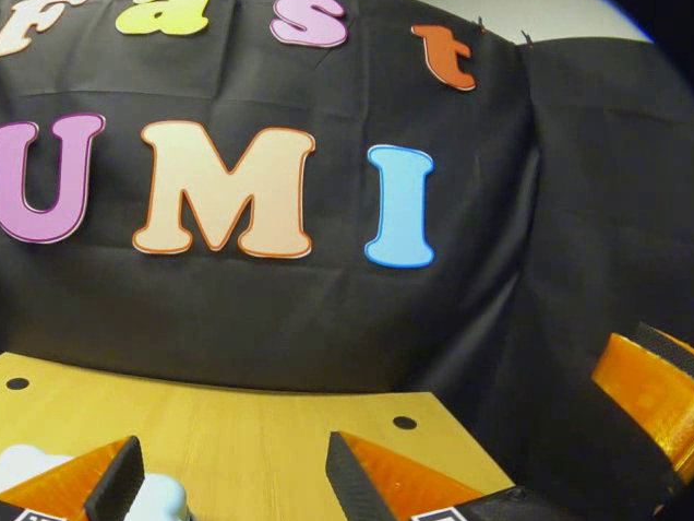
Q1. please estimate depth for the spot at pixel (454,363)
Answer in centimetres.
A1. 81.4 cm or so.

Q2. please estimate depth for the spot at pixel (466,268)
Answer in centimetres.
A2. 80.8 cm or so.

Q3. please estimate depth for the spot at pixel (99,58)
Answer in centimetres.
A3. 48.6 cm or so.

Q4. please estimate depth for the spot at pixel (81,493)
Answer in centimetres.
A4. 5.9 cm or so.

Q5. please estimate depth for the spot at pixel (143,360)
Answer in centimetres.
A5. 61.8 cm or so.

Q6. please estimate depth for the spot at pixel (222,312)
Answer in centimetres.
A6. 65.1 cm or so.

